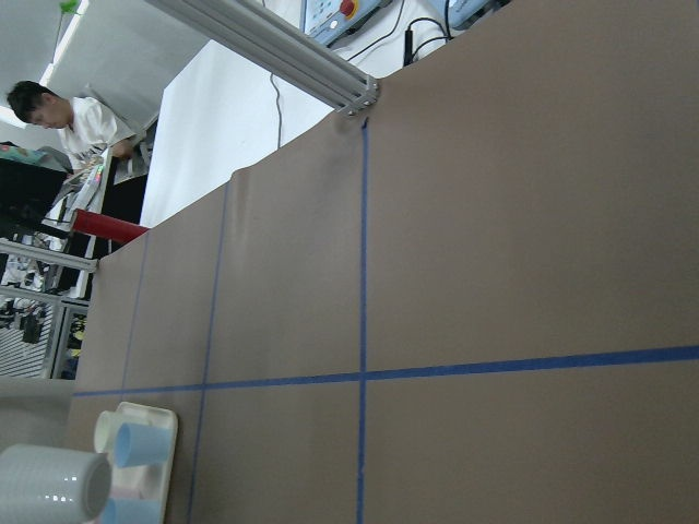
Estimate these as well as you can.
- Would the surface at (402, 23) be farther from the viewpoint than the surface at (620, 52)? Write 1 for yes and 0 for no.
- 1
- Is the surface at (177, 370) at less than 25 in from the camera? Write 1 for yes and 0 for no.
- 0
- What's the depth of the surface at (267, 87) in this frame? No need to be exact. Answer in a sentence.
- In camera coordinates, the surface at (267, 87) has a depth of 48 in.
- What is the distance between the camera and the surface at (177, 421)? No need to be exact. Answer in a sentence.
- The depth at the surface at (177, 421) is 36 in.
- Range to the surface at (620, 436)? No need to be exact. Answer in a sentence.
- Along the camera's viewing axis, the surface at (620, 436) is 15 in out.
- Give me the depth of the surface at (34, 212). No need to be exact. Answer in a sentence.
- Measured from the camera, the surface at (34, 212) is 87 in away.
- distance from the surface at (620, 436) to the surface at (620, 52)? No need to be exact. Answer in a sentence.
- In the real scene, the surface at (620, 436) and the surface at (620, 52) are separated by 13 in, point to point.
